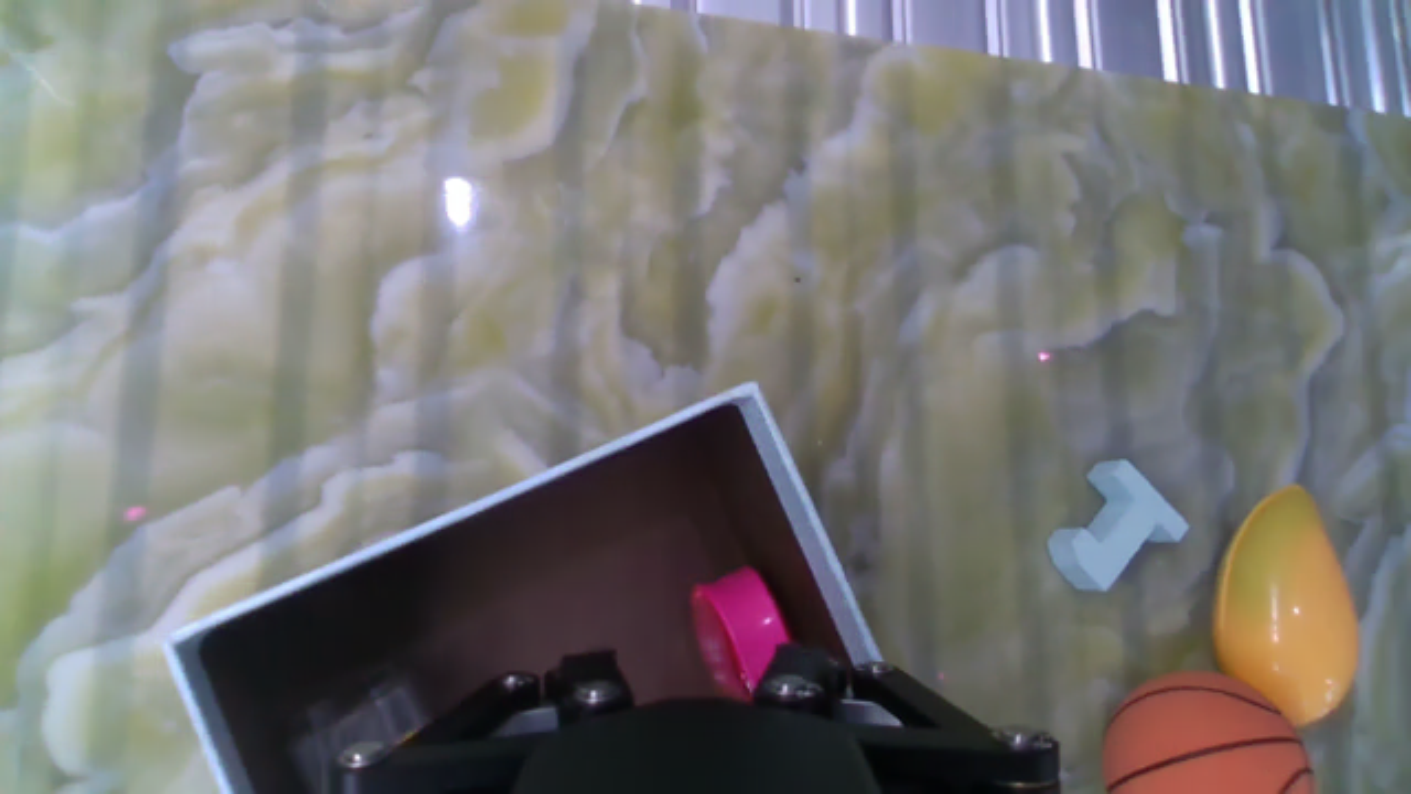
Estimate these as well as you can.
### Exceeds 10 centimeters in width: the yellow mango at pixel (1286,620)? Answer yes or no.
no

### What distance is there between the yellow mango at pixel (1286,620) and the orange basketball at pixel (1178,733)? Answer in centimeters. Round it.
7 centimeters

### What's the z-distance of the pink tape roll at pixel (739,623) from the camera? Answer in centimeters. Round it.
27 centimeters

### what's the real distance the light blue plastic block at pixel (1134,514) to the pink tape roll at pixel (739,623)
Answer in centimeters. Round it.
15 centimeters

